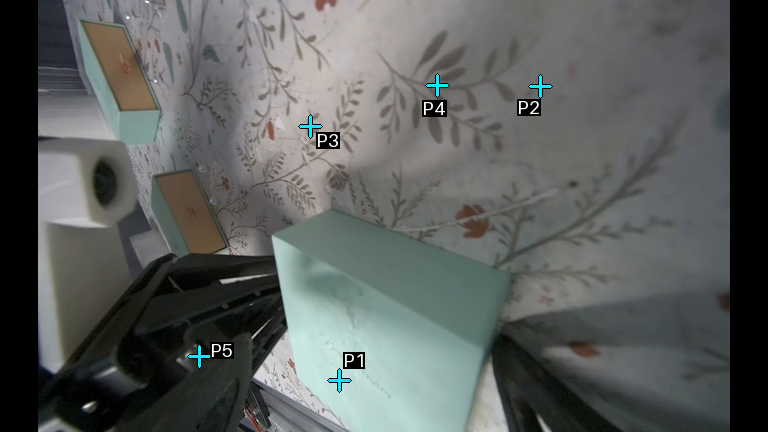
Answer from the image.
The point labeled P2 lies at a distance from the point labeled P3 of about 10.4 cm.
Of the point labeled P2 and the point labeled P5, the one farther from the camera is the point labeled P5.
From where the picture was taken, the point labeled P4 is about 8.5 cm away.
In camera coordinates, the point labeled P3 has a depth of 13.2 cm.
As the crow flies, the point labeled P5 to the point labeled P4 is 14.7 cm.
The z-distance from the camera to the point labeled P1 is 10.7 cm.
